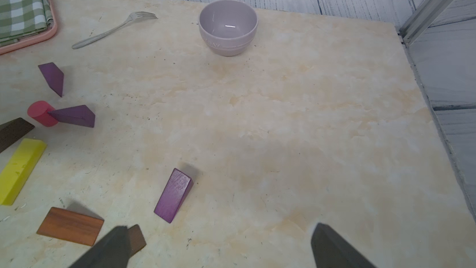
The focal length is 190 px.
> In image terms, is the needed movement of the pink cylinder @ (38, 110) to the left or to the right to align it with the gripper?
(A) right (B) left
A
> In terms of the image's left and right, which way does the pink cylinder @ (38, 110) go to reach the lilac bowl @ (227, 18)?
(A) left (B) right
B
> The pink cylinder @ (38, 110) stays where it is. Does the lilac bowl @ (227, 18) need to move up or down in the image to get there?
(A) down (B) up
A
